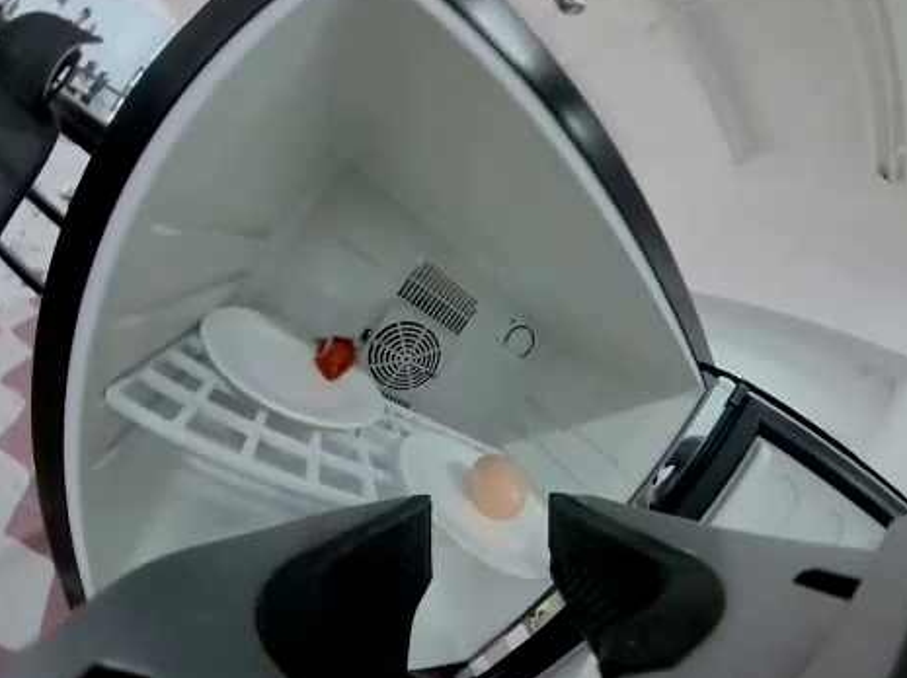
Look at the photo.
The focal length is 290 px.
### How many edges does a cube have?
A cube has twelve edges.

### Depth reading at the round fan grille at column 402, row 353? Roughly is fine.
0.31 meters.

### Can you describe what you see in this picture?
I see my gripper in front of an open mini fridge with a white rack, a plate holding a red strawberry-like item, and another plate holding a round, peach-coloured, egg-like item.

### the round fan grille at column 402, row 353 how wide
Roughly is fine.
0.08 meters.

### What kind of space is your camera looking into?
The inside of a small fridge

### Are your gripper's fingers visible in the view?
Yes, both are visible

